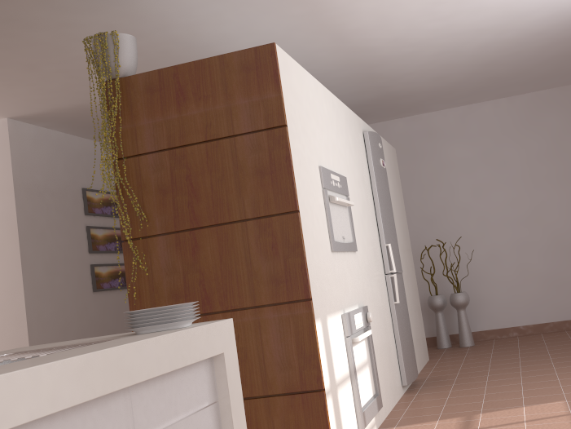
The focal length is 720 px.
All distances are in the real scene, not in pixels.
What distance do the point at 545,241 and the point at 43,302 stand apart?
4.88 meters

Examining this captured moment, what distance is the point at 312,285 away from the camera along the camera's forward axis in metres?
3.30

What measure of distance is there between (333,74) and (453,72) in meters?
1.18

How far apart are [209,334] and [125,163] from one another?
1560 millimetres

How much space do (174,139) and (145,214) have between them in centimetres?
38

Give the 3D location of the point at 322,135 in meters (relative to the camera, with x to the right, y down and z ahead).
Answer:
(0.21, -0.44, 4.01)

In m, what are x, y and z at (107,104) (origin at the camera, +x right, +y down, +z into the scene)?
(-0.86, -0.53, 3.54)

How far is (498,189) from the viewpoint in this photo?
7.56m

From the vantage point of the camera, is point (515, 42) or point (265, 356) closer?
point (265, 356)

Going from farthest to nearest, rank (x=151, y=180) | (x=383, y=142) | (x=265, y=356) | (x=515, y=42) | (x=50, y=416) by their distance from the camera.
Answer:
(x=383, y=142)
(x=515, y=42)
(x=151, y=180)
(x=265, y=356)
(x=50, y=416)

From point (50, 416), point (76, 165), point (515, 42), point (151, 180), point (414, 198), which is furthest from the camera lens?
point (414, 198)

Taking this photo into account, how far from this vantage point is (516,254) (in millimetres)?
7468

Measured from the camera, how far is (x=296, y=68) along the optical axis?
3672mm

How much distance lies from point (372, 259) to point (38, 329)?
2.77 meters

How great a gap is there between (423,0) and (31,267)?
364cm

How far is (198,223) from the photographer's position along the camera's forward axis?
3.43 metres

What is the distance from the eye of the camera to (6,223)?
5.79 metres

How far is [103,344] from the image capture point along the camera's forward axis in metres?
1.92

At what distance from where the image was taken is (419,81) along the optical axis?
6407mm

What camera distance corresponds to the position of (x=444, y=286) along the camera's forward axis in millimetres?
7678

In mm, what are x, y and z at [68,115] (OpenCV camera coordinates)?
(-1778, -813, 6001)

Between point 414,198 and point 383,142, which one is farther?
point 414,198

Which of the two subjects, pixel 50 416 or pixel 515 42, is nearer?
pixel 50 416
